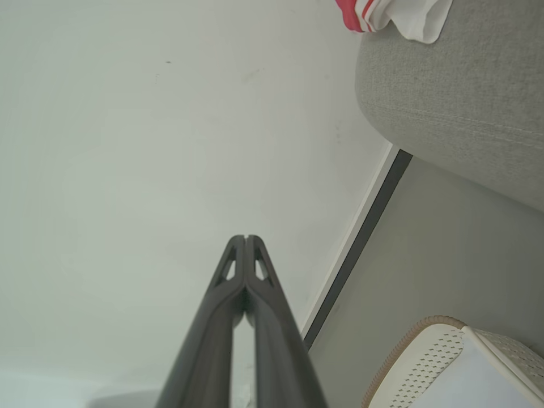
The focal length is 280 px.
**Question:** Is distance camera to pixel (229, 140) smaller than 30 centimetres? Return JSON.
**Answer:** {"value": false}

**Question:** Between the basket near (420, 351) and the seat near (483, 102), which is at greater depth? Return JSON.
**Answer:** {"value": "basket"}

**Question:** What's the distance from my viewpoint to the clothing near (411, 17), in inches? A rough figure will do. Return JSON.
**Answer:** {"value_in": 10}

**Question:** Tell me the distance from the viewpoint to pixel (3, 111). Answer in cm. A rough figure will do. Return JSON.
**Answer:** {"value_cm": 51}

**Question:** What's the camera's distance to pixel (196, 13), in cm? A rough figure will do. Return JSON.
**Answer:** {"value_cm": 52}

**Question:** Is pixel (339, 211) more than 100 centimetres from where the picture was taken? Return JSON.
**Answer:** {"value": false}

